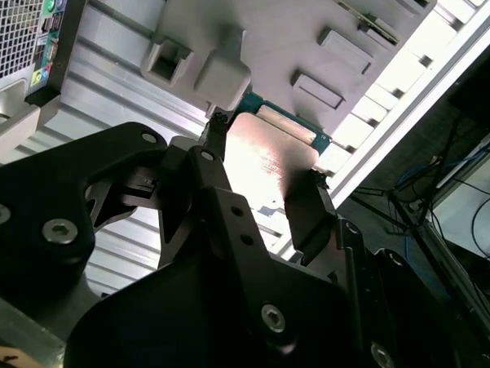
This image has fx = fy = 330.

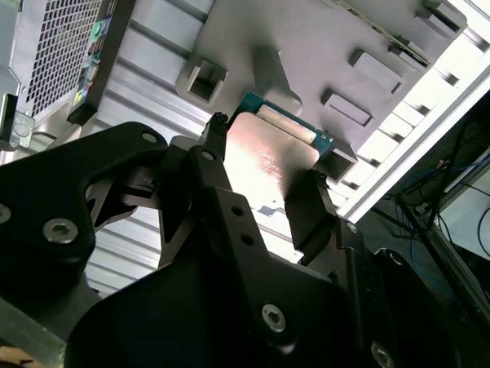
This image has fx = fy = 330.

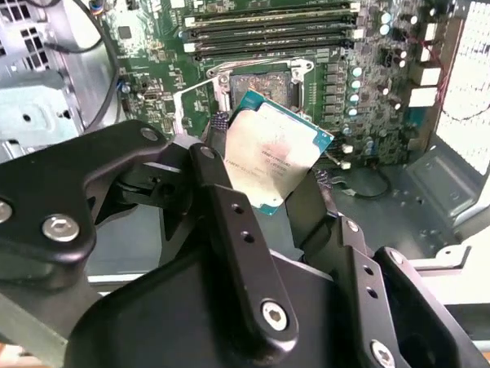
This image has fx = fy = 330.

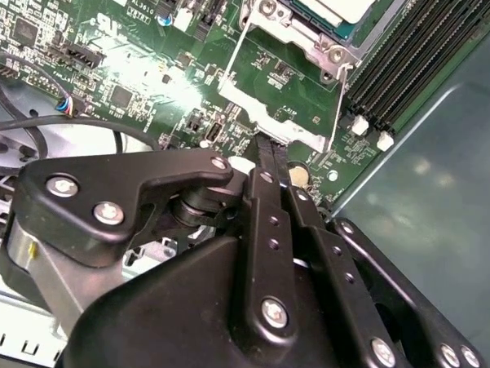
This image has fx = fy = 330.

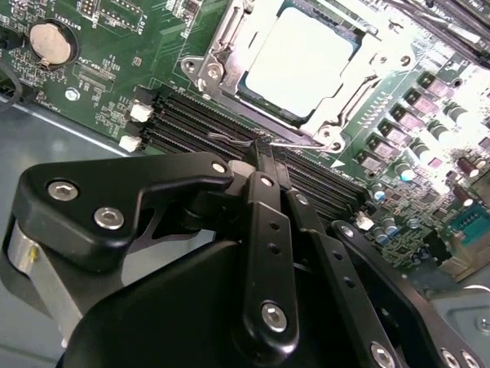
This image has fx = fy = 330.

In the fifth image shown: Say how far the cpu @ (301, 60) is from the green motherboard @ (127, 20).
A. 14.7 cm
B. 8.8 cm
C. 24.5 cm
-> B
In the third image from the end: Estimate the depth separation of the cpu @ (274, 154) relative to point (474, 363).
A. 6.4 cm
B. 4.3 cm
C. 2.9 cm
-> A
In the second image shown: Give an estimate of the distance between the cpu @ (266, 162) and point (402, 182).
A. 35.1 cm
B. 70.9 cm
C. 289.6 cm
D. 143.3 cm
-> D
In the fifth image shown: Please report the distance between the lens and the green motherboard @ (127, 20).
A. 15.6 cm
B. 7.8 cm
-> A
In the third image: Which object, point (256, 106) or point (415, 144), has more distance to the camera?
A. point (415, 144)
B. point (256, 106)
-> A
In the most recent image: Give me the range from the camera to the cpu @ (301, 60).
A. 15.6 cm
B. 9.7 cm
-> A
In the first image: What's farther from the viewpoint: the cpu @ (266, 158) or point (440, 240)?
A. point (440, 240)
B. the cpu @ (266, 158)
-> A
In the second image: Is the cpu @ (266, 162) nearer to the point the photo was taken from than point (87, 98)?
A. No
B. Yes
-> B
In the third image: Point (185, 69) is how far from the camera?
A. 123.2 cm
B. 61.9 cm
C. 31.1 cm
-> C
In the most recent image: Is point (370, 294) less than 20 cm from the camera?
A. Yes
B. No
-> A
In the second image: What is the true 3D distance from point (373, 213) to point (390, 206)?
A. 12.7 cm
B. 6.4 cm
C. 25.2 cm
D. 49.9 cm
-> A
